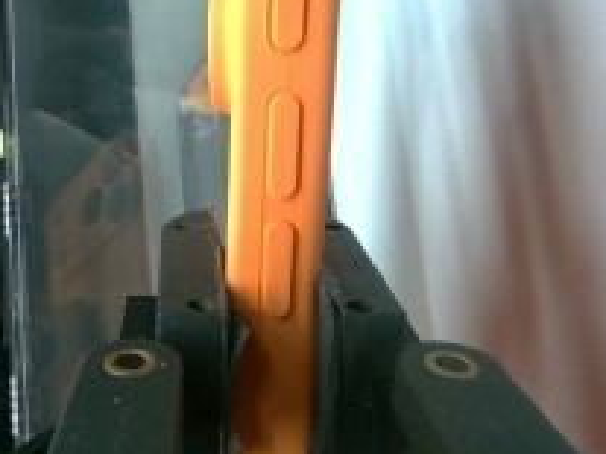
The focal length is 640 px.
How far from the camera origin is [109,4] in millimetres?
190

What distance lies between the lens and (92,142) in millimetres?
179

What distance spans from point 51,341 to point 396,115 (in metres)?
0.113

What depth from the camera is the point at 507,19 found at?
14.7 cm

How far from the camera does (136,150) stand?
0.606 ft

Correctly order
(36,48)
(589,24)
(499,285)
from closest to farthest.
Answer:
(589,24), (499,285), (36,48)

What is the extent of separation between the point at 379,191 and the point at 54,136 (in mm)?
96

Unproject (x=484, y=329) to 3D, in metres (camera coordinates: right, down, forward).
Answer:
(0.041, 0.024, 0.158)

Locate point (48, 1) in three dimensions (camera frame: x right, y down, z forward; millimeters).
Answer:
(-76, -68, 181)

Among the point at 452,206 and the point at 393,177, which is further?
the point at 393,177

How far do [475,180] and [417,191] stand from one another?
0.021 meters

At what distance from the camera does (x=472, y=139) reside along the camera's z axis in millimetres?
158

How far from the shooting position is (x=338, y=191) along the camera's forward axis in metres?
0.213

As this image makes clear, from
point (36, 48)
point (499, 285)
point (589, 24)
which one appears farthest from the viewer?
point (36, 48)

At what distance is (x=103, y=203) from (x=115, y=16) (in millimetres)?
60

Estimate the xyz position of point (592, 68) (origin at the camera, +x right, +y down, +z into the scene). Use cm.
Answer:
(5.4, -3.0, 13.0)

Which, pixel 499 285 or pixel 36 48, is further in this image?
pixel 36 48

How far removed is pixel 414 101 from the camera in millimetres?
176

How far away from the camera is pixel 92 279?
0.170m

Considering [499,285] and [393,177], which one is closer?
[499,285]

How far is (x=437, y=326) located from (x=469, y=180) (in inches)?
1.55

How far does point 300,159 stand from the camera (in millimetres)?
71

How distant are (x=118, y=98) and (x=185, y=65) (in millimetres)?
25
